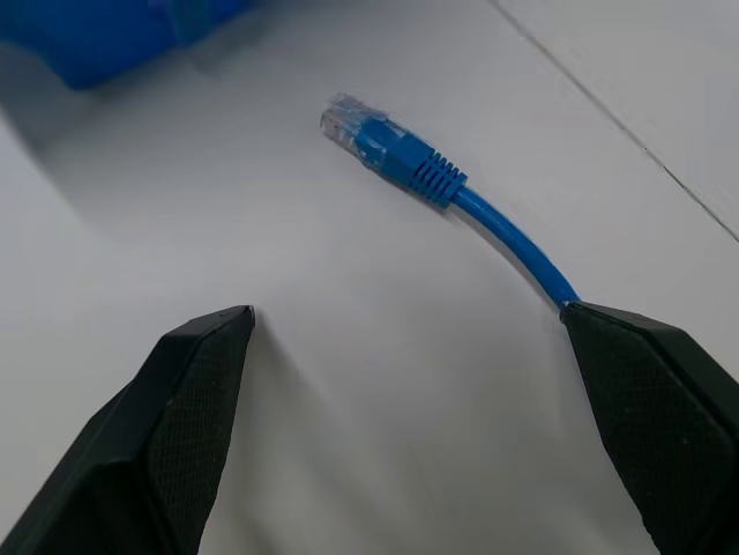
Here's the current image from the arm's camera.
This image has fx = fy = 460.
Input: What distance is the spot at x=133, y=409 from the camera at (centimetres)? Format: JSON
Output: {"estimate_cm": 6.1}
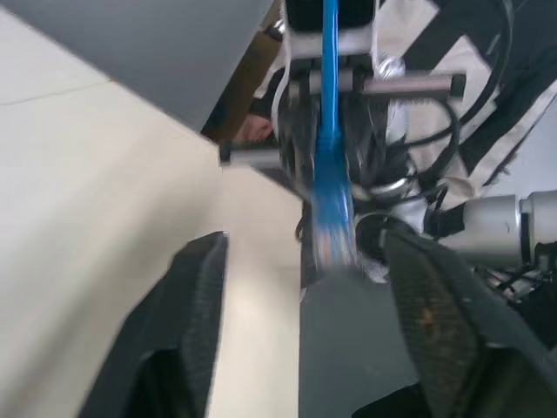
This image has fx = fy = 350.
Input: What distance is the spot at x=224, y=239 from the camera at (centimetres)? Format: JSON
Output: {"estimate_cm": 9.6}
